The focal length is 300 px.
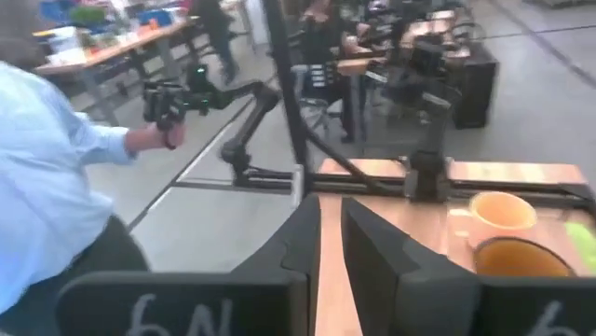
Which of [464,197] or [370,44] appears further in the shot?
[370,44]

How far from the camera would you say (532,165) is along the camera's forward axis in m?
0.92

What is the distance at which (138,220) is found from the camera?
259.4cm

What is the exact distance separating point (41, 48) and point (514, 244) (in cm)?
499.0

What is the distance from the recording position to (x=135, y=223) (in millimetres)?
2570

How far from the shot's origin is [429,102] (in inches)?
21.78

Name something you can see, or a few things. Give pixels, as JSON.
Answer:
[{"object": "light-blue shirt", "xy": [47, 168]}]

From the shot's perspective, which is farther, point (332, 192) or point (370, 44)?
point (370, 44)

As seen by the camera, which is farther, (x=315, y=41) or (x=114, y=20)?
(x=114, y=20)

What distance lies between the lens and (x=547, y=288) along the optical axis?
0.04 meters

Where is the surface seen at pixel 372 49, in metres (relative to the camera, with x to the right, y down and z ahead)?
(0.548, -0.866, 2.188)

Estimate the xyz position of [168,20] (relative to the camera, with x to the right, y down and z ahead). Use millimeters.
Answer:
(-1875, -2154, 4333)

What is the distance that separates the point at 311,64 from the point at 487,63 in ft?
5.52

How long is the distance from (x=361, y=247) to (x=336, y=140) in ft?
8.99

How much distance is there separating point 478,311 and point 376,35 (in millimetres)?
2355

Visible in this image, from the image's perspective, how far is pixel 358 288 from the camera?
0.279ft

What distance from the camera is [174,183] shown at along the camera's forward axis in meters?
3.01

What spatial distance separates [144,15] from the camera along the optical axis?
4252 millimetres
